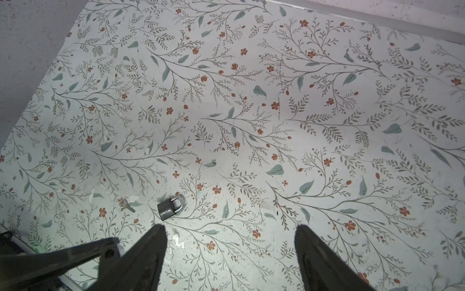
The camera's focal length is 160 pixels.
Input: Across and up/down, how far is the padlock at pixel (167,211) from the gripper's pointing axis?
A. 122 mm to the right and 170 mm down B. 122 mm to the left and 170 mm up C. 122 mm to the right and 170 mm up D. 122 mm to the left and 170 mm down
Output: D.
